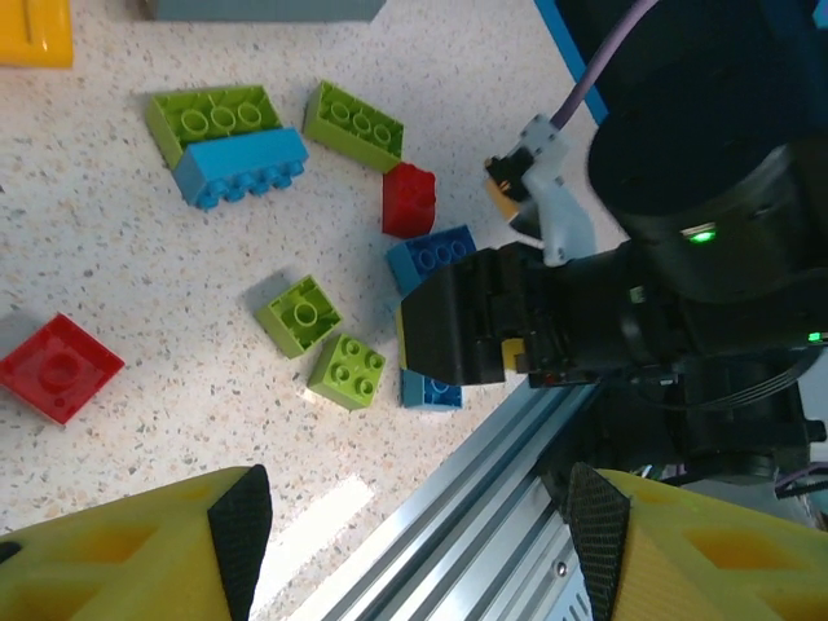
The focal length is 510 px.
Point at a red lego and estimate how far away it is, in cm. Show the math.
Position in the image: (57, 366)
Endpoints: (28, 339), (88, 400)
Size in pixels = sqrt((88 - 28)**2 + (400 - 339)**2) = 86 px
Real size ~ 3.1 cm
Depth = focal length * real size / size in pixels = 510 * 3.1 / 86 = 18.4 cm
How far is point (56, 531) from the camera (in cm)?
6.5
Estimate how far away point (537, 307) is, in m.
0.227
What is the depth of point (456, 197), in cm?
39.7
